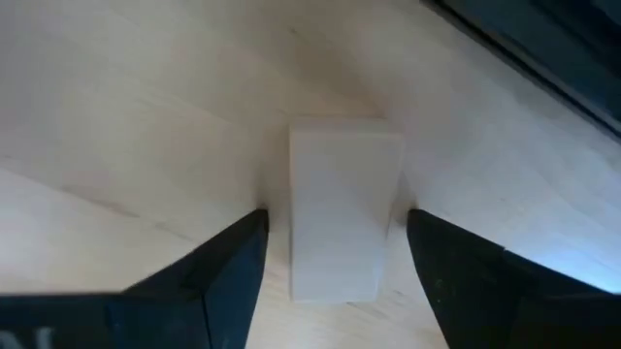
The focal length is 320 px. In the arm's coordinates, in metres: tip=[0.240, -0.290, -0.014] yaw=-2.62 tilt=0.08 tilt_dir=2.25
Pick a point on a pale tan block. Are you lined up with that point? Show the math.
Pale tan block: at (345, 209)
Spot straight below the gripper: (339, 228)
Gap right in the picture ≈ 0.001 m
Gap up in the picture ≈ 0.012 m
Picture right, in the arm's axes = (cos(yaw), sin(yaw)) = (cos(-2.62), sin(-2.62)) = (-0.867, -0.498)
Picture up, in the arm's axes = (-sin(yaw), cos(yaw)) = (0.498, -0.867)
Move = gap right · picture right + gap up · picture up = 0.001 · (-0.867, -0.498) + 0.012 · (0.498, -0.867) = (0.005, -0.011) m
Target = tip + move = (0.240, -0.290) + (0.005, -0.011) = (0.245, -0.301) m
Distance to move = √(0.005² + (-0.011)²) = 0.012 m
Lined up (within 0.02 m)? 0.012 < 0.02, so yes
